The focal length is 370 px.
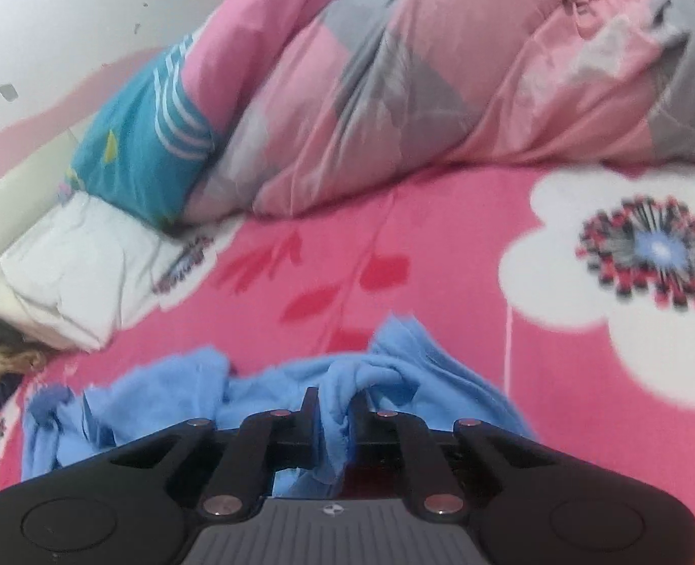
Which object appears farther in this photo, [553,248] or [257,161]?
[257,161]

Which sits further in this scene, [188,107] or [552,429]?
[188,107]

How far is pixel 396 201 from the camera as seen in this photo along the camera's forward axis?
1.297ft

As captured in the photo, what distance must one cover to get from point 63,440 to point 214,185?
39.6cm

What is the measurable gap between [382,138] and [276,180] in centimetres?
15.1

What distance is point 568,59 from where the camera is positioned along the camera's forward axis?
26.5 cm

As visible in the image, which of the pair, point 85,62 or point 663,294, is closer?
point 663,294

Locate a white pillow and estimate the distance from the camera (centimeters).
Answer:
(68,272), 48.9 centimeters

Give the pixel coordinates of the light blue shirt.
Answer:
(388,379)

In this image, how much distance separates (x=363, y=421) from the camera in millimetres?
98

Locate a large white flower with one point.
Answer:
(640, 272)

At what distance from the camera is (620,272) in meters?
0.201

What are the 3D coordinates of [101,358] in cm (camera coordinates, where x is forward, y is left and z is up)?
(42.8, 33.2, -9.8)

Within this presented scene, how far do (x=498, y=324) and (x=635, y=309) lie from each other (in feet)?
0.295

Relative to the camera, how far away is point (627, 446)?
0.408 feet

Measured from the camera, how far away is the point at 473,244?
0.958 feet

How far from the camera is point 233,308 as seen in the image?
375mm

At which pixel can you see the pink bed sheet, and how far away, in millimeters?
[438,283], 277 millimeters

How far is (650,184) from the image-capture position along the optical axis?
0.243 m

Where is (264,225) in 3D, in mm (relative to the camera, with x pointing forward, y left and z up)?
(513, 114, 80)

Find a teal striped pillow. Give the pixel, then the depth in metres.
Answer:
(139, 140), 0.485 metres

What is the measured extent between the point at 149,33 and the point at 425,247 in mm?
1538
